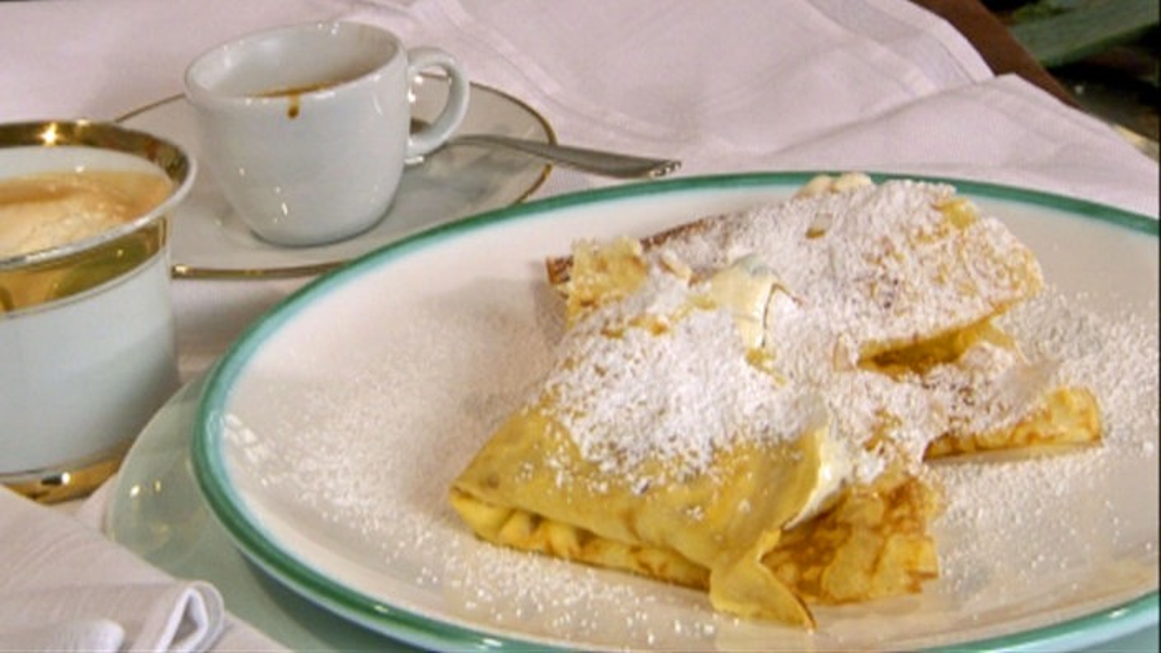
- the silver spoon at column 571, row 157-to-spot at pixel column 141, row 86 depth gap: 140 millimetres.
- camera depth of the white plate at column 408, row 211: 767 millimetres.
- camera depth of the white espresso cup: 718 millimetres.
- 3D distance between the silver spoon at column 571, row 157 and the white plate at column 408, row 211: 53 millimetres.
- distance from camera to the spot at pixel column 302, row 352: 631 millimetres.
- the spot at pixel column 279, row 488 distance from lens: 581 millimetres.
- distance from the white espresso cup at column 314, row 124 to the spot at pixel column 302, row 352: 108 millimetres.
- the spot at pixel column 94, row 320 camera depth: 622 millimetres.
